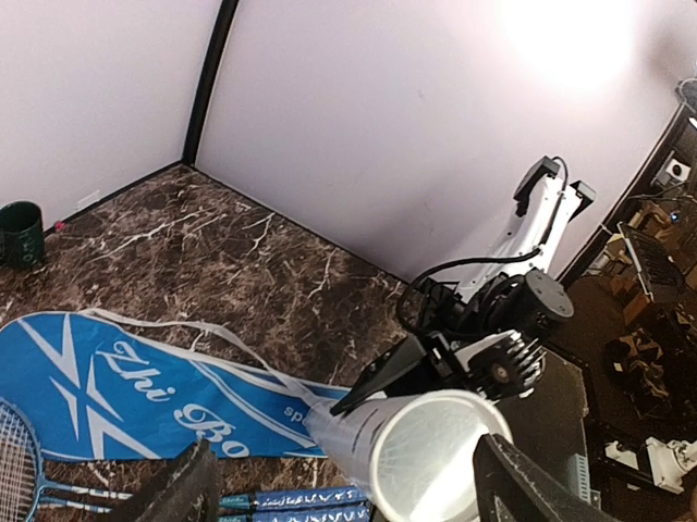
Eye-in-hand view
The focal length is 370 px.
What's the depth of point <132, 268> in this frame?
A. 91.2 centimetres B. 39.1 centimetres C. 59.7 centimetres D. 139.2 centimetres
C.
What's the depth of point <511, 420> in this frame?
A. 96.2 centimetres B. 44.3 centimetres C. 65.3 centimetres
C.
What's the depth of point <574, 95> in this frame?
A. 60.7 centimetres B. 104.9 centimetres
A.
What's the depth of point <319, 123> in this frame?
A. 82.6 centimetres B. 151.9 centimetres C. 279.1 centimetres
A.
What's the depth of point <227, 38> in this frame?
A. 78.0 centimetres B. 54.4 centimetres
A.
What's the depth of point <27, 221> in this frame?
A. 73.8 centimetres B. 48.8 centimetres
B.
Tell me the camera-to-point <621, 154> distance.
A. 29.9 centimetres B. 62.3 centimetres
B.
